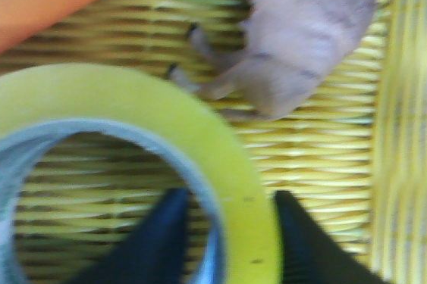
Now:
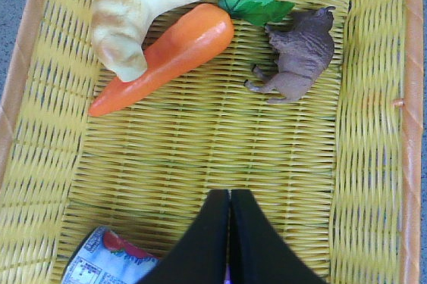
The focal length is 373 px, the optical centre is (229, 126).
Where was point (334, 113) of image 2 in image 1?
[370, 112]
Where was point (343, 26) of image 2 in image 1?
out of view
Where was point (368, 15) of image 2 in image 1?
out of view
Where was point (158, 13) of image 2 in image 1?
out of view
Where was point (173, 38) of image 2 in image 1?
out of view
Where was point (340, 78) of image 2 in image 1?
[385, 37]
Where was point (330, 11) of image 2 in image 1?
out of view
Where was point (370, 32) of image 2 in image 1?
out of view
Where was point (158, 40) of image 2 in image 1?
out of view
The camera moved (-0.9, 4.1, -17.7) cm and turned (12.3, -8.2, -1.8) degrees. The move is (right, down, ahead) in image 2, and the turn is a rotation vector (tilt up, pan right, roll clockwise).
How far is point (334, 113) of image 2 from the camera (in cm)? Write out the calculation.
In image 1: (370, 112)
Lens distortion: small
Corrected for the turn = (370, 112) rotated by (-12.3, 8.2, 1.8) degrees = (437, 201)
Shift in x = 437 - 334 = 103 px
Pixels from centre = 437 - 229 = 208 px
Depth = (focal length * move right - pixels from centre * move ahead) / shift = (373 * (-0.9) - 208 * (-17.7)) / 103 = (-335.7 - (-3681.6)) / 103 = 3345.9 / 103 = 32.5 cm
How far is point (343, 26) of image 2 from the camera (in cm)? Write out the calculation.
In image 1: out of view, so can't triangulate
Depth: about 34.2 cm
